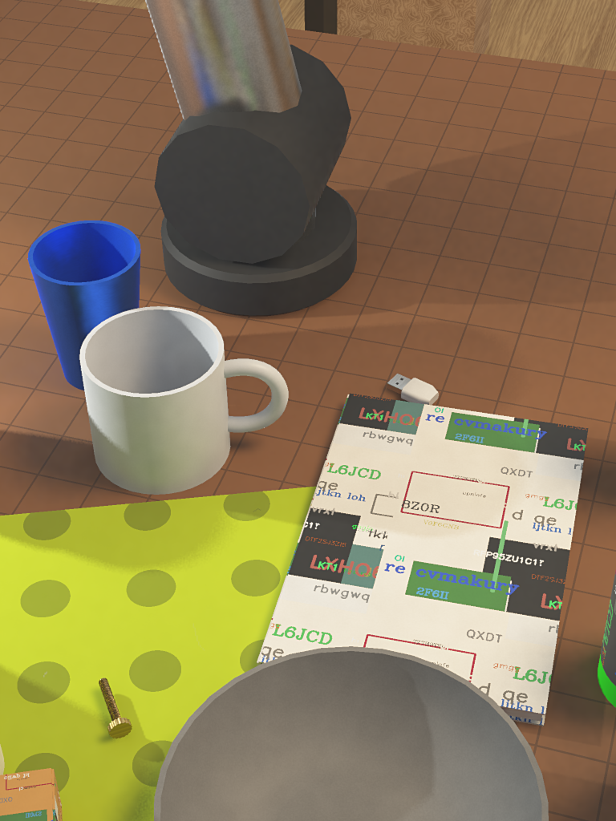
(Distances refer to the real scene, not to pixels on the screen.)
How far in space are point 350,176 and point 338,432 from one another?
30.4 centimetres

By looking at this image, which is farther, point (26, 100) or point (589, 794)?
point (26, 100)

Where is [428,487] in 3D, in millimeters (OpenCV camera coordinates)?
(71, 45, 860)

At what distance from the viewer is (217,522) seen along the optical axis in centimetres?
85.5

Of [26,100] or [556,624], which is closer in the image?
[556,624]

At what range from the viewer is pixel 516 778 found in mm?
686

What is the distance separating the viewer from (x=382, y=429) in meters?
0.899

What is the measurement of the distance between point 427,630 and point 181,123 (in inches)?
15.17

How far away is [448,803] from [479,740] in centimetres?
3.3

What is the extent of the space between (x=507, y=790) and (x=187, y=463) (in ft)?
0.924

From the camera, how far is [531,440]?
0.889 meters

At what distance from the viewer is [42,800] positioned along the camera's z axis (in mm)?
679

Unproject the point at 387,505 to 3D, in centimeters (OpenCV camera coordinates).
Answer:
(4.6, 5.5, 85.0)

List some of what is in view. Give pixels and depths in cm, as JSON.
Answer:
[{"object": "USB stick", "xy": [413, 390], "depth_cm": 92.9}, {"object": "bolt", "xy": [118, 722], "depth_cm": 73.5}]

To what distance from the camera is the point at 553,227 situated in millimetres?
1077

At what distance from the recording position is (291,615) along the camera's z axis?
0.789 m

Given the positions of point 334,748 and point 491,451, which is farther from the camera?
point 491,451

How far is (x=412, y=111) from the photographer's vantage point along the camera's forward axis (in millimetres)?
1205
